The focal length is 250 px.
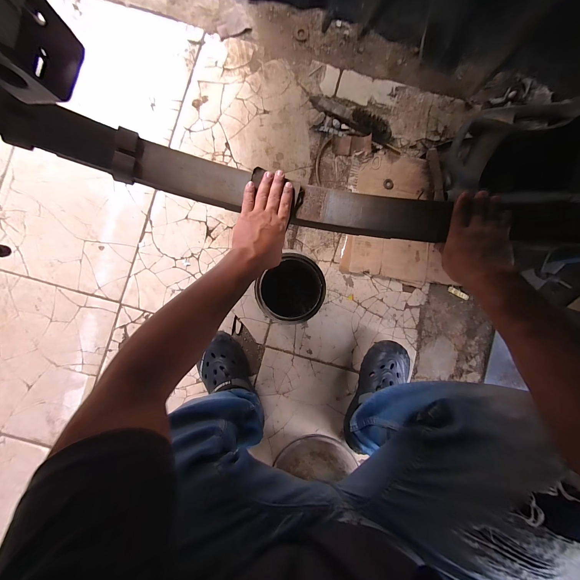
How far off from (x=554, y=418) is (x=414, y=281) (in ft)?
1.619

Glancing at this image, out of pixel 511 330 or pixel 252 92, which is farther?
pixel 252 92

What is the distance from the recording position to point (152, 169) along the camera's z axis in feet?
1.249

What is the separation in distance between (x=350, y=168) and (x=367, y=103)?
7.76 inches

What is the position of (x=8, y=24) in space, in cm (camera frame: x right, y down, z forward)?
(-20.5, -19.3, 18.0)

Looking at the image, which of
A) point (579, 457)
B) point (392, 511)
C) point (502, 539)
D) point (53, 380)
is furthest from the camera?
point (53, 380)

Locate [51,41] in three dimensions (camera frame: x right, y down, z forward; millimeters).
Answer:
(-221, -230, 229)

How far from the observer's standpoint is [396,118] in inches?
27.39

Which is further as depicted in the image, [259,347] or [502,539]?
[259,347]

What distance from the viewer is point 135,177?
0.377 metres

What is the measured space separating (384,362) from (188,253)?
59.3 centimetres

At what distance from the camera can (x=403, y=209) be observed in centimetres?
42.5

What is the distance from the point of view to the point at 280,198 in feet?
1.368

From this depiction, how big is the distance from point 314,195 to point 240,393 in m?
0.442

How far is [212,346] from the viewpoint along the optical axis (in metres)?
0.615

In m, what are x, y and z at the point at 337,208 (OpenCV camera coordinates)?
(0.082, -0.142, 0.435)

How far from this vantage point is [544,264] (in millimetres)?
527

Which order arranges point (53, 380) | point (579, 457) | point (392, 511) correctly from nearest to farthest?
point (579, 457)
point (392, 511)
point (53, 380)

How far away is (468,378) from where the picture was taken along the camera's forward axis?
0.674 metres

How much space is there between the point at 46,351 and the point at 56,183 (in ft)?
1.530

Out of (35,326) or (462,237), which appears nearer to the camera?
(462,237)

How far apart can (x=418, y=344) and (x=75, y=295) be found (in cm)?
94.6

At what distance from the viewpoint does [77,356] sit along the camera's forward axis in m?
0.661
